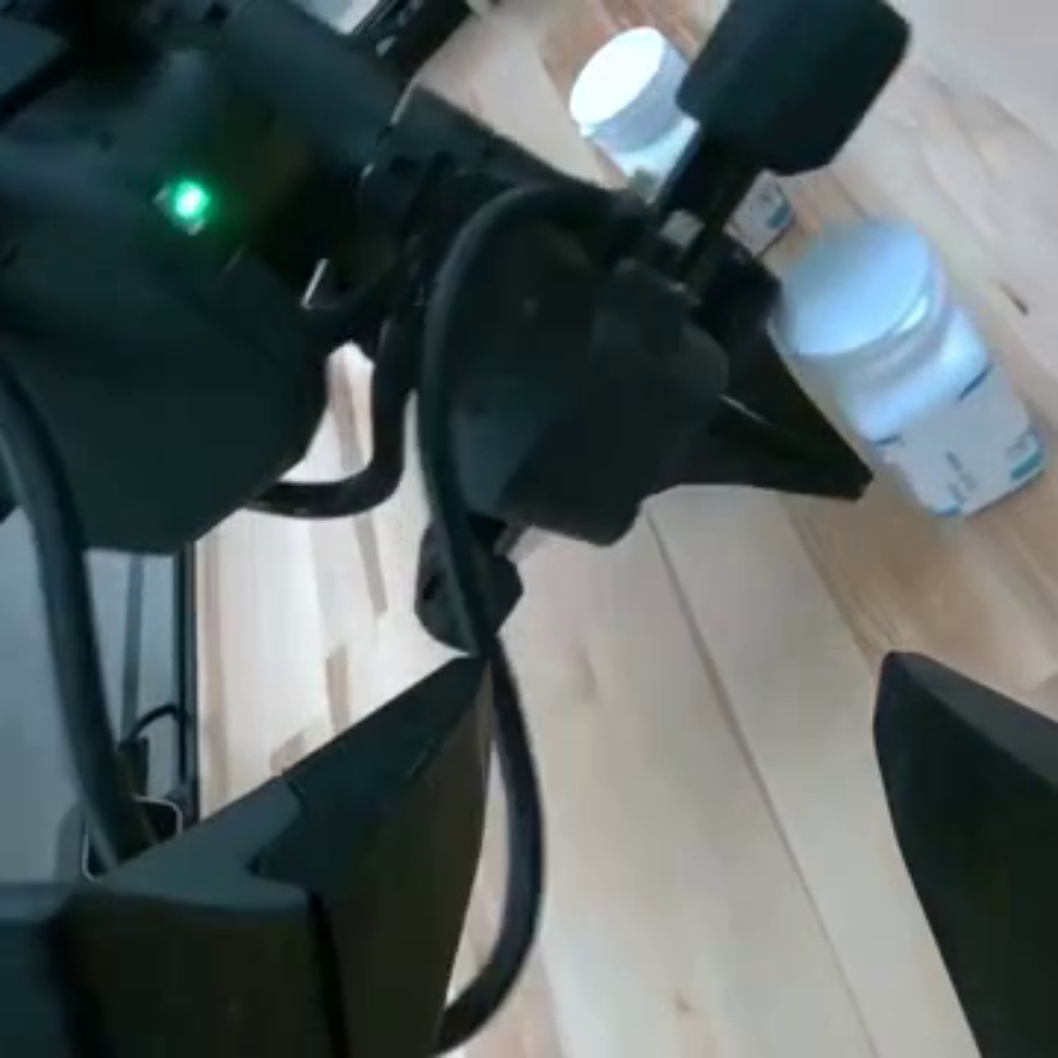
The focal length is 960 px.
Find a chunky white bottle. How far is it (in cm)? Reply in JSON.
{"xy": [877, 336], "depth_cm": 21.5}
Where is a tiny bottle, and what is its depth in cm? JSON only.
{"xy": [624, 98], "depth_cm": 31.6}
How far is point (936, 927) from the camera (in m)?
0.09
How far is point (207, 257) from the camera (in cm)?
14.0
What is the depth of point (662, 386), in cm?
17.9
